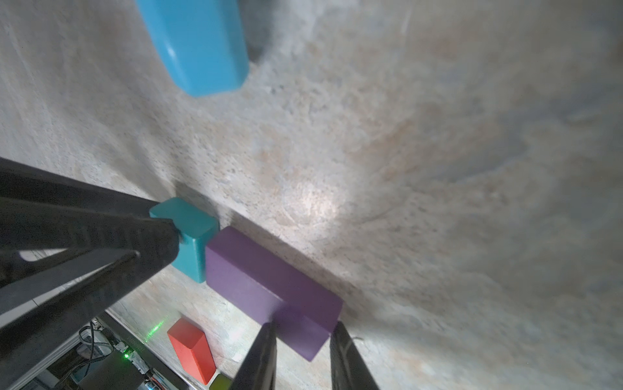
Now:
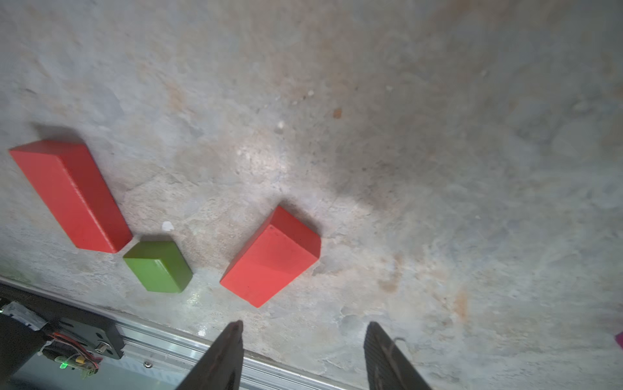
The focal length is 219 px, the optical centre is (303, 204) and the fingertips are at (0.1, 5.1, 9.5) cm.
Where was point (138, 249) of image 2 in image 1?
[218, 385]
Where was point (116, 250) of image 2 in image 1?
[205, 383]
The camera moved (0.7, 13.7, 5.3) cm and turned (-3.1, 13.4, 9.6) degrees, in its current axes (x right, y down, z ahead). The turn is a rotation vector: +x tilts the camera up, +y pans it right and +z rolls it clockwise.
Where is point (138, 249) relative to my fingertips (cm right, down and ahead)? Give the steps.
In image 1: (218, 385)
Lens distortion: small, but non-square pixels can throw off triangulation
Depth by eye ≈ 14.0 cm
Right of the camera ≈ -10.5 cm
Down from the camera ≈ 2.7 cm
Offset = (right, down, depth) − fingertips = (-10.5, 2.7, 14.0) − (0.1, 5.1, 9.5) = (-10.6, -2.4, 4.5) cm
Would closing now pinch that exact spot? no
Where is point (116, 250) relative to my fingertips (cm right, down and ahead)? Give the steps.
In image 1: (205, 383)
Lens distortion: small, but non-square pixels can throw off triangulation
Depth by eye ≈ 13.7 cm
Right of the camera ≈ -11.7 cm
Down from the camera ≈ 2.6 cm
Offset = (right, down, depth) − fingertips = (-11.7, 2.6, 13.7) − (0.1, 5.1, 9.5) = (-11.8, -2.5, 4.2) cm
Would closing now pinch that exact spot? no
